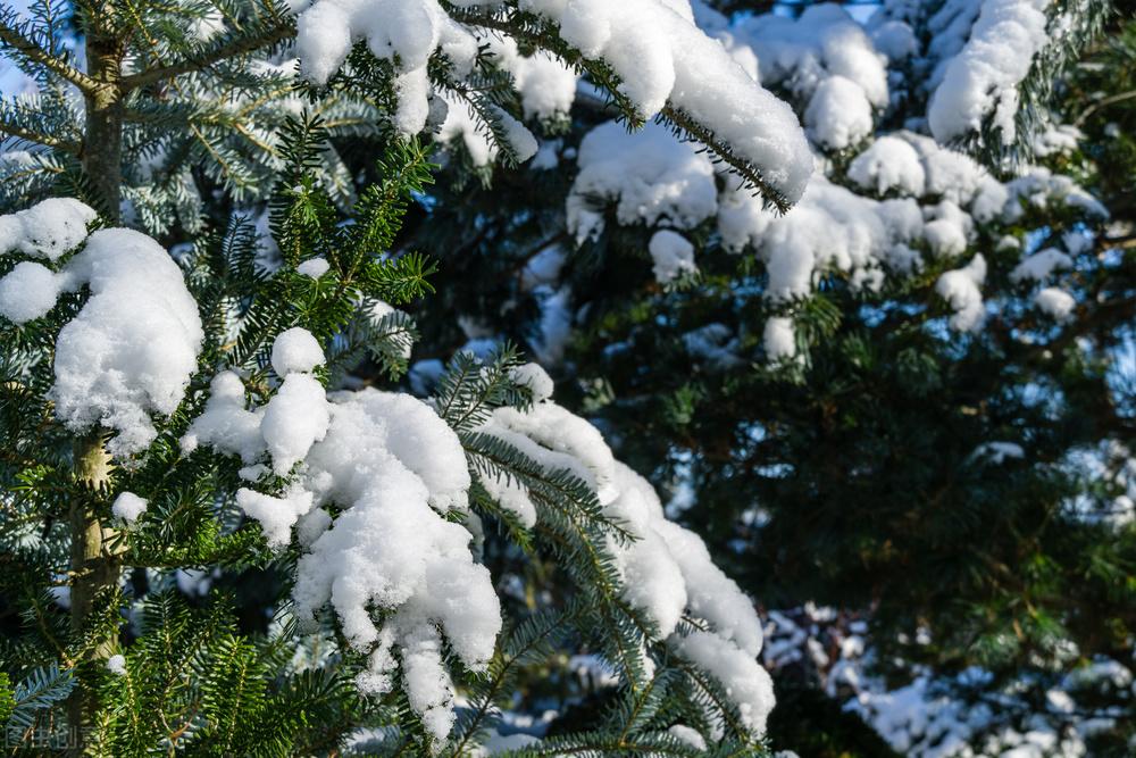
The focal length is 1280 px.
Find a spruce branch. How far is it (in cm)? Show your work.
Position in the image: (215, 55)
Edges: (122, 89), (294, 25)
Size in pixels = √((294 − 122)² + (89 − 25)²) = 184 px
True size ≈ 20.5 cm
Depth = focal length × true size ÷ size in pixels = 1280 × 20.5 ÷ 184 = 142.6 cm
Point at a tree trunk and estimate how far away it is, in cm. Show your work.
Position in the image: (90, 447)
Edges: (84, 748), (107, 3)
Size in pixels = √((107 − 84)² + (748 − 3)²) = 745 px
True size ≈ 78.4 cm
Depth = focal length × true size ÷ size in pixels = 1280 × 78.4 ÷ 745 = 134.7 cm
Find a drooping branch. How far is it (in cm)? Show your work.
Position in the image: (624, 103)
Edges: (453, 8), (791, 202)
Size in pixels = √((791 − 453)² + (202 − 8)²) = 390 px
True size ≈ 41.8 cm
Depth = focal length × true size ÷ size in pixels = 1280 × 41.8 ÷ 390 = 137.2 cm
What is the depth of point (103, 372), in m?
1.150
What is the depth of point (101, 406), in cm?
114.5
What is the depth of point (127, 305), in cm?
118.7
